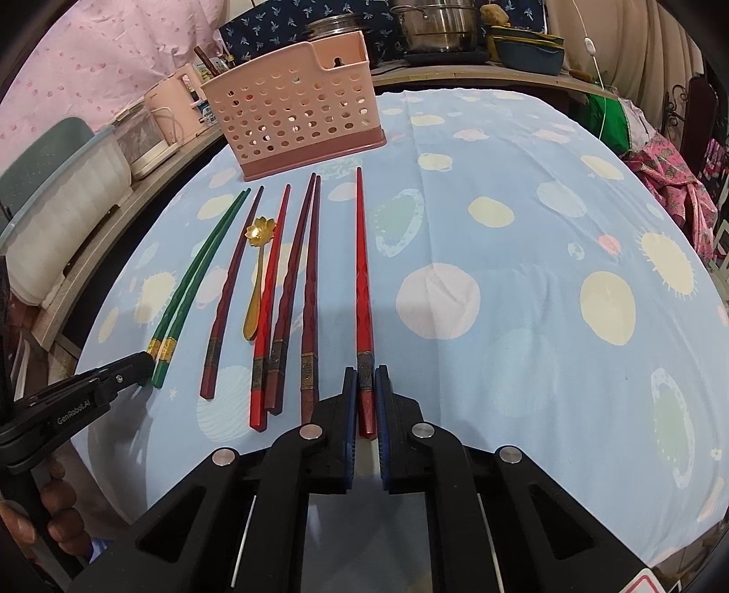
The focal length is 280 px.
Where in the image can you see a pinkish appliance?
[173, 97]

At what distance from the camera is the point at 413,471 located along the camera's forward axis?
2.49 inches

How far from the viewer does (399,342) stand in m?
0.139

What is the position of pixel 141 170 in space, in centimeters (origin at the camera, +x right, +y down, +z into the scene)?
(-58.2, -35.2, 49.2)

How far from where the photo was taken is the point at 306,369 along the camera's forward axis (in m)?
0.138

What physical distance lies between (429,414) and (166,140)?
37.52 inches

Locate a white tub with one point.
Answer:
(59, 214)

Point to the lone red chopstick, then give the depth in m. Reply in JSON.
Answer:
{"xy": [363, 273], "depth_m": 0.167}

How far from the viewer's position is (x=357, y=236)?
19.1 cm

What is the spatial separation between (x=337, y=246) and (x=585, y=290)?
164 millimetres

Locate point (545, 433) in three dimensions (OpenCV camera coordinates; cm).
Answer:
(7.7, 5.5, 9.5)

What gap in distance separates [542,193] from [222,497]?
10.24 inches

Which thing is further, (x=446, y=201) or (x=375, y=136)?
(x=375, y=136)

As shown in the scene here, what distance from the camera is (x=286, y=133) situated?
0.869ft

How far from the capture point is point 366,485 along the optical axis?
0.330 feet

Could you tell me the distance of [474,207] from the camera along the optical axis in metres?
0.186

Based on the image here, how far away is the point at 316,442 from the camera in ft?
0.231

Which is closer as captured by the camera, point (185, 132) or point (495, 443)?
point (495, 443)

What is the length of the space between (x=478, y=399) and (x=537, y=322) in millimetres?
52

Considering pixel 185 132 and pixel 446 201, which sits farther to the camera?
pixel 185 132
